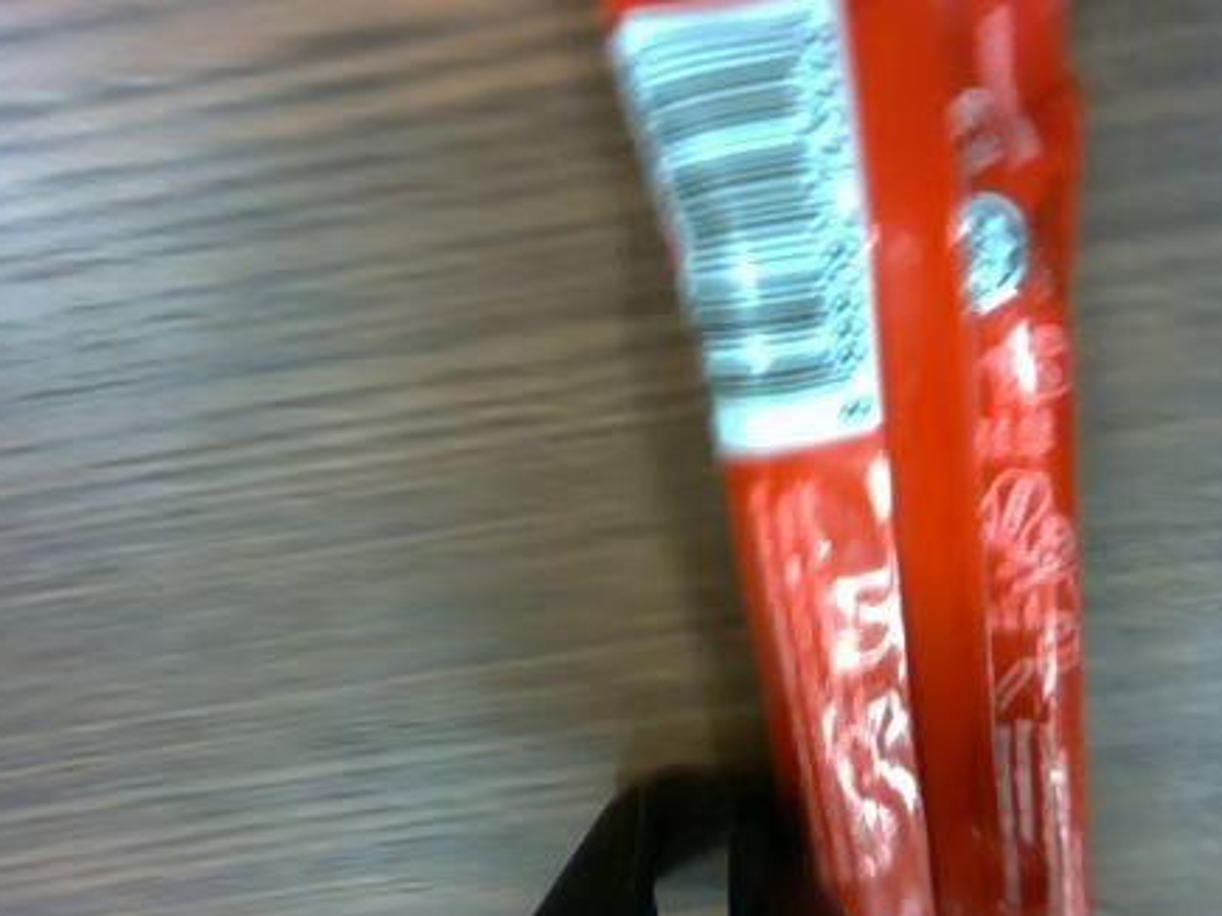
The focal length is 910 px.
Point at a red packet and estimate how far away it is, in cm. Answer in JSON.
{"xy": [855, 125], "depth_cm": 6.9}
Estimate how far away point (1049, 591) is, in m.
0.082
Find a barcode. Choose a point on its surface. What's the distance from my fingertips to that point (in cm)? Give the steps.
Where the fingertips would meet: pixel (691, 838), depth ≈ 9.5 cm
Barcode: pixel (731, 68), depth ≈ 6.8 cm
Forward = object depth − fingertip depth = 6.8 − 9.5 = -2.7 cm
Right of the fingertips ≈ 0.3 cm
Down from the fingertips ≈ -6.7 cm
Total distance = √(forward² + right² + down²) = √((-2.7)² + 0.3² + (-6.7)²) = 7.2 cm
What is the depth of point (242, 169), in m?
0.075
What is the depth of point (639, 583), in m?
0.087
